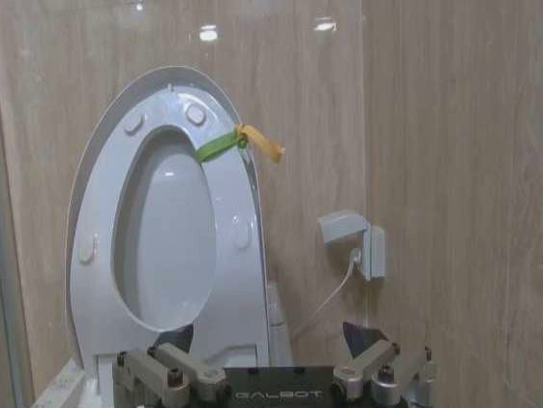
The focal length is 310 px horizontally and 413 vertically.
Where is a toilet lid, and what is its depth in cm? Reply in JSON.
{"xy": [165, 244], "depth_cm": 64.9}
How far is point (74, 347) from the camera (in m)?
0.613
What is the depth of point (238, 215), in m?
0.579
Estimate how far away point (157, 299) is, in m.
0.642
